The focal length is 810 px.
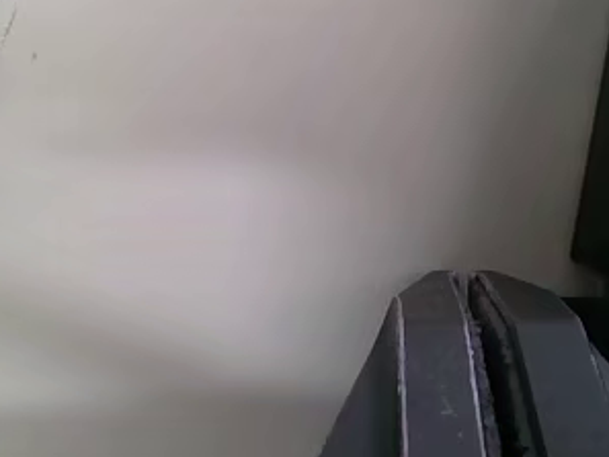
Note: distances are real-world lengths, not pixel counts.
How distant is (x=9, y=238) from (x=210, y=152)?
26mm

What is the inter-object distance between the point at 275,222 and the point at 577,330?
42mm

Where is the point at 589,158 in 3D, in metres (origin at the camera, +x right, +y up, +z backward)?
(0.038, 0.009, -0.105)

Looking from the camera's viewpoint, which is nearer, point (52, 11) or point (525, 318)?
point (525, 318)

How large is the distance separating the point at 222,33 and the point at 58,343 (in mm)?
44

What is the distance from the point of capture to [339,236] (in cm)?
10.3

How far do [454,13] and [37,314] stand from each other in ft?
0.218

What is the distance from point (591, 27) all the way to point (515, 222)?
0.099ft

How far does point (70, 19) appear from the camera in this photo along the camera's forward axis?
0.104 metres

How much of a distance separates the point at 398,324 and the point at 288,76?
0.042 m

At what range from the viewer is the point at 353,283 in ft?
0.331

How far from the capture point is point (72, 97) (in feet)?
0.337

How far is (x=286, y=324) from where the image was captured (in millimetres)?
99

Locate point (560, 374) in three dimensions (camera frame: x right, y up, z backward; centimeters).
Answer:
(2.2, -1.3, -6.9)

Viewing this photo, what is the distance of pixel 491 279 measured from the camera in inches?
3.39

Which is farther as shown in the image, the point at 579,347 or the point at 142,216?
the point at 142,216

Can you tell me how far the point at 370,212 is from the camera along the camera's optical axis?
0.104 m

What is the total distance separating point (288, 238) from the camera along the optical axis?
0.335ft

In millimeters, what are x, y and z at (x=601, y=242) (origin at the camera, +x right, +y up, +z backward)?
(36, -2, -96)

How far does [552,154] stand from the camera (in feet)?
0.352

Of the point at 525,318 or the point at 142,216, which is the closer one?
the point at 525,318
